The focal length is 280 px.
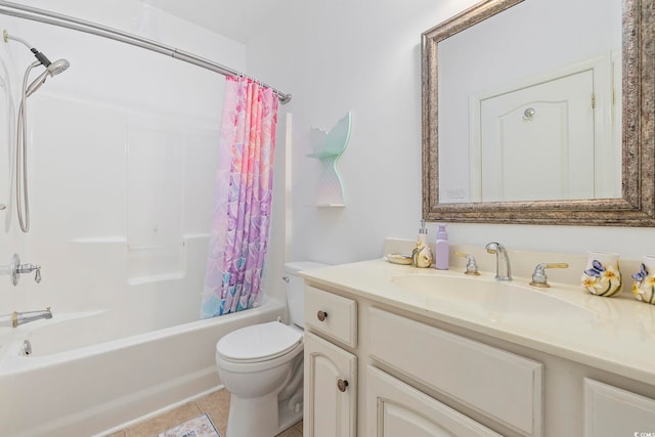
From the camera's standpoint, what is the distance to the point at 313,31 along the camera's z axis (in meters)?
1.74

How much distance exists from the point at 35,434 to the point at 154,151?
1.64 meters

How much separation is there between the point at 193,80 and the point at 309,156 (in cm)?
129

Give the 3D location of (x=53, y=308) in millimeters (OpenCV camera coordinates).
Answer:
(-1672, 550, 1680)

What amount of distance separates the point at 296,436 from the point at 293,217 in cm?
124

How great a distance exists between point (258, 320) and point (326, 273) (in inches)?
40.2

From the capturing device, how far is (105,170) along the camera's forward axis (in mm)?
1846

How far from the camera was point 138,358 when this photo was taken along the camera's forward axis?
137cm

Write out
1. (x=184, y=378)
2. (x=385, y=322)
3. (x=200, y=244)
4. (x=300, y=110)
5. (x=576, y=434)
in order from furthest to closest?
(x=200, y=244)
(x=300, y=110)
(x=184, y=378)
(x=385, y=322)
(x=576, y=434)

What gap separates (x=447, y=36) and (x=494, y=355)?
1.17m

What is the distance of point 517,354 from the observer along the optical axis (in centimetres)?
50

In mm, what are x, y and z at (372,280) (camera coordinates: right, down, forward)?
(142, 199, 877)

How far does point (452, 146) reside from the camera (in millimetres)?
1113

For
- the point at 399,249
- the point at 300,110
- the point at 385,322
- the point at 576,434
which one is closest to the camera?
the point at 576,434

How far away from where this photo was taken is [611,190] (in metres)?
0.77

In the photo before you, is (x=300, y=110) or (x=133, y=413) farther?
(x=300, y=110)

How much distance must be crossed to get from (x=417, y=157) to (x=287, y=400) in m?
1.43

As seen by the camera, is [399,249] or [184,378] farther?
[184,378]

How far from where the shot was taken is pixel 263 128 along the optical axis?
1804mm

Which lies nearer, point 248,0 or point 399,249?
point 399,249

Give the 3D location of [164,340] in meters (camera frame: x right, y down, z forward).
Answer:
(-0.85, 0.63, 1.43)

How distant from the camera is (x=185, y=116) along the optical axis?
2.16 m

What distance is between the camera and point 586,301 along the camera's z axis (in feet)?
2.24
